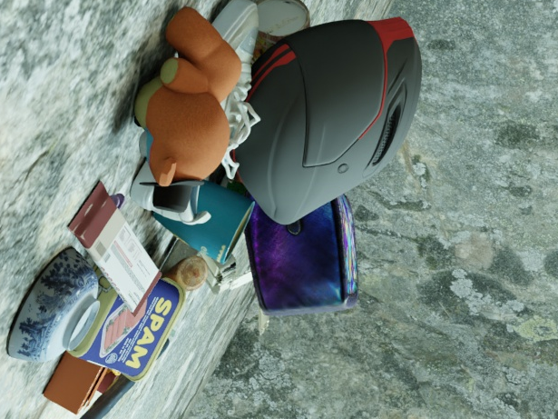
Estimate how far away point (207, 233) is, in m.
0.978
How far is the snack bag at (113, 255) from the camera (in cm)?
79.9
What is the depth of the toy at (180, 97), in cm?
74.3
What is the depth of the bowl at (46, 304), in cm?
76.5
